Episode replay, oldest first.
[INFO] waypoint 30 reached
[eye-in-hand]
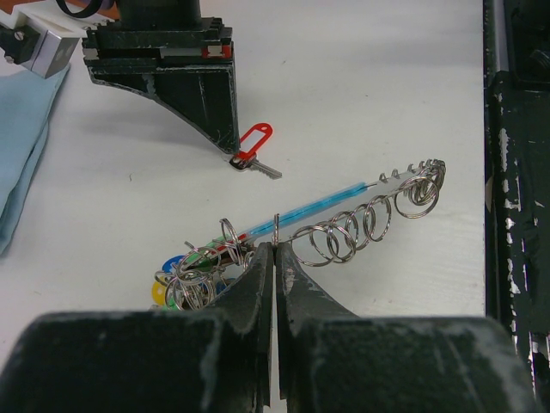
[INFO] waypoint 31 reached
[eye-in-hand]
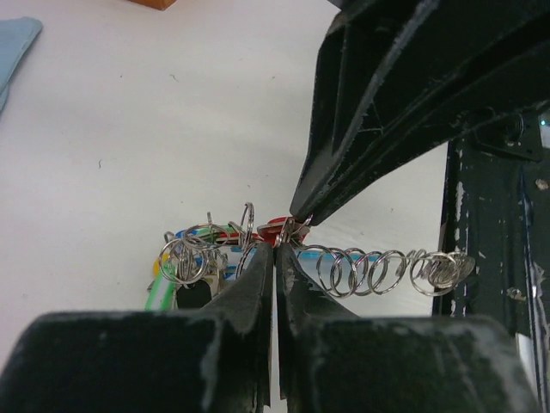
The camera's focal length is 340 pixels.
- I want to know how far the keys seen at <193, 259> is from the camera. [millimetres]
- Close to 166 mm.
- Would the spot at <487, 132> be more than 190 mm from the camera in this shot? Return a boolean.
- True
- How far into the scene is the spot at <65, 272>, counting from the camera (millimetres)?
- About 244 mm.
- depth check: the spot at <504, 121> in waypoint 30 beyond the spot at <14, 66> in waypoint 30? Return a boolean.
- False
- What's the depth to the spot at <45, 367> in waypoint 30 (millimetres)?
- I'd say 30 mm.
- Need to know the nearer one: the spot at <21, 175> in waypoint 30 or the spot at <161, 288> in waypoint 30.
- I'd say the spot at <161, 288> in waypoint 30.
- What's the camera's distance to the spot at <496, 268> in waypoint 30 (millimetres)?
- I'd say 226 mm.
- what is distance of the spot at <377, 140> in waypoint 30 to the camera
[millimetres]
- Roughly 300 mm.
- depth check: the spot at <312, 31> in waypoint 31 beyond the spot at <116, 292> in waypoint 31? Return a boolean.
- True
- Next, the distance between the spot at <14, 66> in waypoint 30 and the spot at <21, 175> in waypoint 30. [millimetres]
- roughly 240 mm
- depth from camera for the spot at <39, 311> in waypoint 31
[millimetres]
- 228 mm or so.
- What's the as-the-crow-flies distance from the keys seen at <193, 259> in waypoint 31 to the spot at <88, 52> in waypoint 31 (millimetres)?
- approx 352 mm
